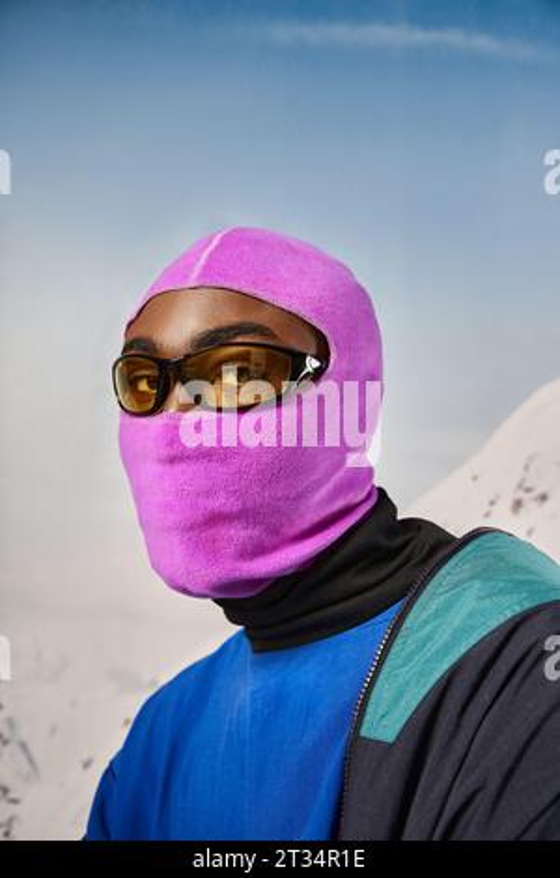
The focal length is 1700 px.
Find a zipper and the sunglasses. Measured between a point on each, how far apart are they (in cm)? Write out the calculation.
Zipper: at (392, 636), depth ≈ 104.5 cm
Sunglasses: at (213, 376), depth ≈ 107.5 cm
Offset across the image ≈ 19.5 cm
Depth offset = 107.5 - 104.5 = 3.0 cm
Distance = √(offset across the image² + depth offset²) = √(19.5² + 3.0²) = 19.7 cm
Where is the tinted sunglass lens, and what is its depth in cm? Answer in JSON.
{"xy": [239, 376], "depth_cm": 107.1}
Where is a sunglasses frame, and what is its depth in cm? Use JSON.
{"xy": [178, 365], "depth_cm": 107.6}
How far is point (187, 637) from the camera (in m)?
1.36
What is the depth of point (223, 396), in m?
1.08
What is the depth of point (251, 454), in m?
1.07
